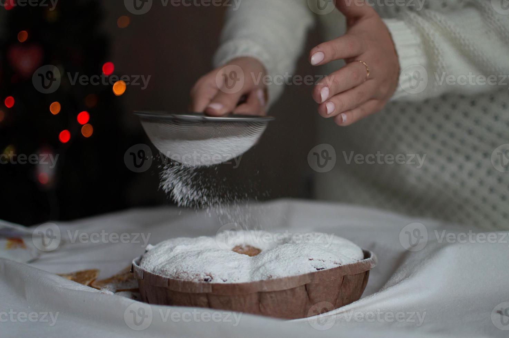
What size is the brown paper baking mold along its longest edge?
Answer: About 173 mm
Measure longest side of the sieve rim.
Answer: About 124 mm
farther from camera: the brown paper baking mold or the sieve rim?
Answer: The sieve rim
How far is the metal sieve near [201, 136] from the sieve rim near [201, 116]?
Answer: About 31 mm
